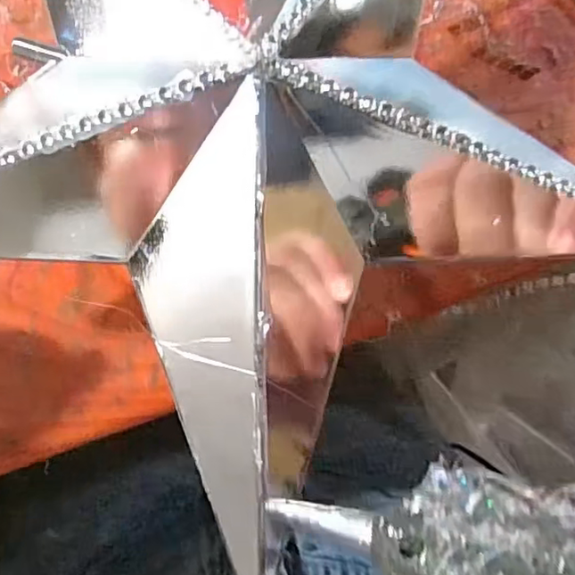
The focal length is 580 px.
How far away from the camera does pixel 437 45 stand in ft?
0.922

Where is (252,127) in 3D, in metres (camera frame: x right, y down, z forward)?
(-0.010, -0.042, 0.149)

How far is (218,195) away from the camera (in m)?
0.155

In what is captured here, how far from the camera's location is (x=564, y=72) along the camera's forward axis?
0.966 ft

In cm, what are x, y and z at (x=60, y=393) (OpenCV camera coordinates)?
(-9.1, 4.1, 22.2)

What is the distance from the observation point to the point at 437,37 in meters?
0.282

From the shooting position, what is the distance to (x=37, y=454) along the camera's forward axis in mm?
217

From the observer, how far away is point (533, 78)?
0.290 metres

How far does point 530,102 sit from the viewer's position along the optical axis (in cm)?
29.0

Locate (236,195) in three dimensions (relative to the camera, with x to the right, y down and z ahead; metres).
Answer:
(-0.015, -0.025, 0.153)

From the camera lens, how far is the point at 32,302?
223mm

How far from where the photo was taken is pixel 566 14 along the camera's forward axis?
0.299m
